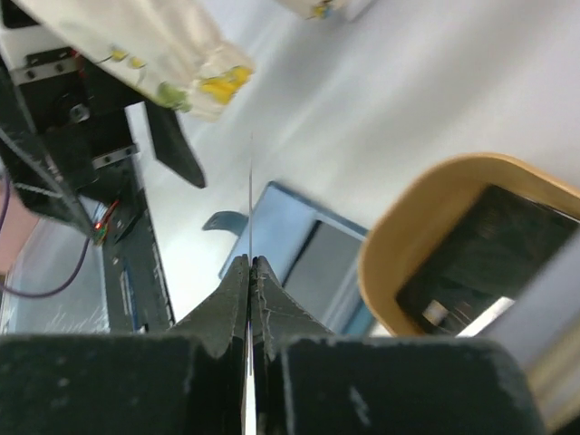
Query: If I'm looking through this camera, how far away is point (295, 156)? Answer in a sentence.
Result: It's 361 mm away.
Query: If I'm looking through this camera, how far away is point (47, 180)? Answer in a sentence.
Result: It's 238 mm away.
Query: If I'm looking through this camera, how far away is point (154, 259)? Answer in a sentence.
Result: It's 467 mm away.
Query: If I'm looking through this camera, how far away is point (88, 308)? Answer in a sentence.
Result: It's 541 mm away.
